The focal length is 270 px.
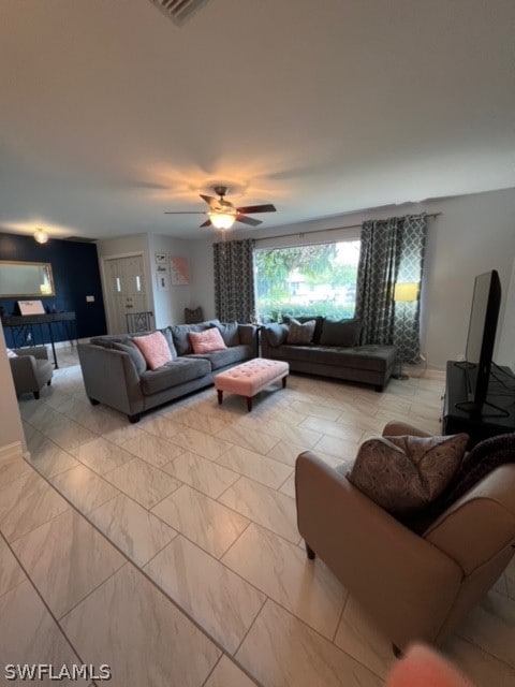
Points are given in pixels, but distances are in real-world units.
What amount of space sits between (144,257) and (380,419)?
17.0 ft

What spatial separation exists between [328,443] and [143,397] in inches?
73.6

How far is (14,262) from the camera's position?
5418mm

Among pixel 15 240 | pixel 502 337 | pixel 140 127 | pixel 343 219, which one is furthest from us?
pixel 15 240

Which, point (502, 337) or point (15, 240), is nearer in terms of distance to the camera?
point (502, 337)

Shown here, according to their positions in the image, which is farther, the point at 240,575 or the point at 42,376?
the point at 42,376

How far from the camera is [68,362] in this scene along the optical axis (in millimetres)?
5176

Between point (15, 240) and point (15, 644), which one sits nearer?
point (15, 644)

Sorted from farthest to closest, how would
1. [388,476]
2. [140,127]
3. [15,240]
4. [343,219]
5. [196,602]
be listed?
[15,240], [343,219], [140,127], [196,602], [388,476]

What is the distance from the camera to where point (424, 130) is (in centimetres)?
198

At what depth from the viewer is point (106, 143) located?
2086mm

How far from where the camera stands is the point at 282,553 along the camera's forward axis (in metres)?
1.40

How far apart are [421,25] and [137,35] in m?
1.26

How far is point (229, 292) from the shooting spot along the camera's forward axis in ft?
18.6

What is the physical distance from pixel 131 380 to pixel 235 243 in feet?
12.2

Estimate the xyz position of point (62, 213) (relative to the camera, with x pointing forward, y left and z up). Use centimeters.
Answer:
(395, 282, 189)

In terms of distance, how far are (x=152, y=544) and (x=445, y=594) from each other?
134 centimetres

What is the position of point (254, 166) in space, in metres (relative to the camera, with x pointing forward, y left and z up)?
(2.55, 0.03, 1.65)

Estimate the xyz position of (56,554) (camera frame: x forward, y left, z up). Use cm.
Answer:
(139, 102, -107)

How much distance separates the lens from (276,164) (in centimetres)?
252

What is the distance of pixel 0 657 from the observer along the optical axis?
3.30 ft

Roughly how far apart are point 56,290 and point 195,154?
546 centimetres

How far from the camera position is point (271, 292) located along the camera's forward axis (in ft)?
17.6
